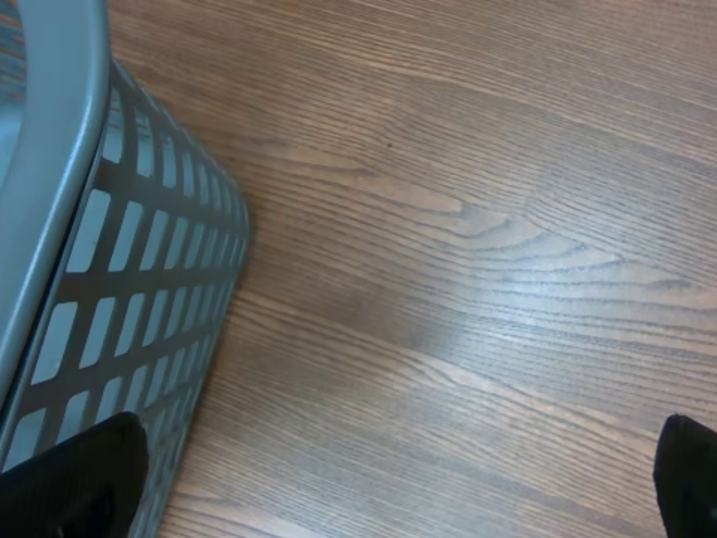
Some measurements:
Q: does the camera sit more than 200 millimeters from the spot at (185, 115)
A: yes
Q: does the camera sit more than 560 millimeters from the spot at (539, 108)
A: no
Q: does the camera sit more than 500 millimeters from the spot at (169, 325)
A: no
